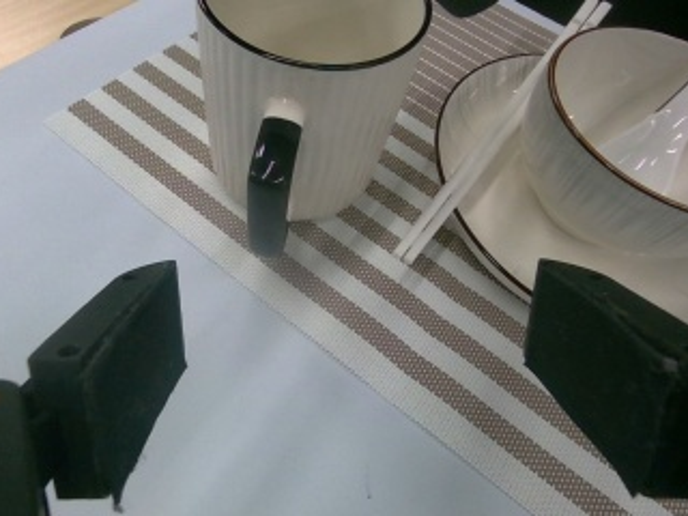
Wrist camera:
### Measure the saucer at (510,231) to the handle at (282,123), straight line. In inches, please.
Roughly 5.7 in in a straight line.

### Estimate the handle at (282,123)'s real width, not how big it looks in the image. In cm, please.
Close to 1.3 cm.

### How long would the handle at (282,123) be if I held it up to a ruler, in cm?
I'd guess 5.5 cm.

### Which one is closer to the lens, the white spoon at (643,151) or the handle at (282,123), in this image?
The handle is the nearer one.

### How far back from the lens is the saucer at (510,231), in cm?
The saucer at (510,231) sits about 24.1 cm away.

